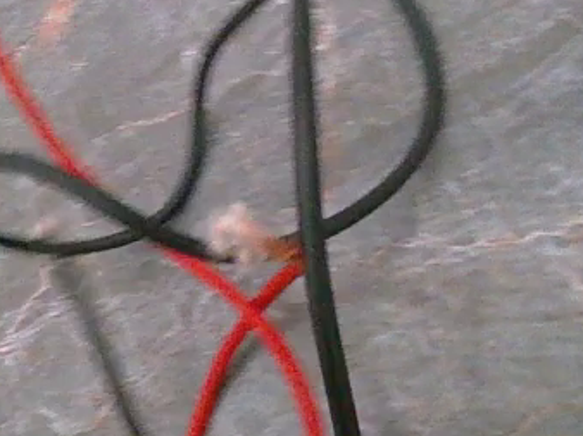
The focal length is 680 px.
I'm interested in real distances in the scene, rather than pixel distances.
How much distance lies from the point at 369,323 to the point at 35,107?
112mm

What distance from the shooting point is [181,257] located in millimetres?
146

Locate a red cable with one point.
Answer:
[283,354]

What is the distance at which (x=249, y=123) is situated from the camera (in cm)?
14.6

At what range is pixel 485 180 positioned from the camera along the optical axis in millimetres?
121

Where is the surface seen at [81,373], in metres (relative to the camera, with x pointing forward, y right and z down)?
(0.153, -0.049, 0.036)

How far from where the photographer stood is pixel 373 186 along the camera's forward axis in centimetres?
13.0

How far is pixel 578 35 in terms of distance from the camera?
119mm

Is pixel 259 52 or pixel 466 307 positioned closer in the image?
pixel 466 307

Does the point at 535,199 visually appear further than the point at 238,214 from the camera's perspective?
No

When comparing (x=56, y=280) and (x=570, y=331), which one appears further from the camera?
(x=56, y=280)

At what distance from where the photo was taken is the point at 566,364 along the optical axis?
10.8cm

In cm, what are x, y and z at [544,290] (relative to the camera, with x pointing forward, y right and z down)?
(11.2, 4.1, 1.2)

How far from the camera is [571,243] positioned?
0.368 ft

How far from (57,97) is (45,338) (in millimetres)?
64

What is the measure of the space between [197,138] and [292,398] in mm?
61

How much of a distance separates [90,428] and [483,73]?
0.365 ft

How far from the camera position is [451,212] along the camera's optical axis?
12.2 centimetres
